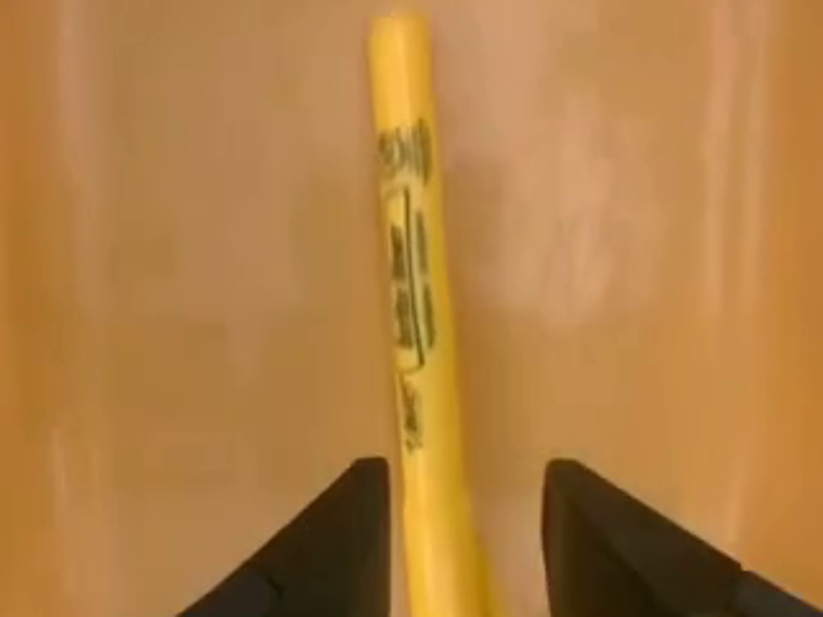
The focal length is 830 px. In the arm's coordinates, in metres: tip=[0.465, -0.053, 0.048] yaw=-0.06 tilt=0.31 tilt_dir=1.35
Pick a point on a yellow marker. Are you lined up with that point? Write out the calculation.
Yellow marker: pixel (412, 353)
Spot straight below the gripper: (454, 492)
Offset right in the picture ≈ -0.006 m
Offset up in the picture ≈ 0.021 m
Picture right, in the arm's axes = (cos(yaw), sin(yaw)) = (cos(-0.06), sin(-0.06)) = (0.998, -0.060)
Picture up, in the arm's axes = (-sin(yaw), cos(yaw)) = (0.060, 0.998)
Move = offset right · picture right + offset up · picture up = -0.006 · (0.998, -0.060) + 0.021 · (0.060, 0.998) = (-0.005, 0.021) m
Target = tip + move = (0.465, -0.053) + (-0.005, 0.021) = (0.460, -0.032) m
Length of the move = √((-0.005)² + 0.021²) = 0.022 m
Lined up (within 0.02 m)? 0.022 ≥ 0.02, so no
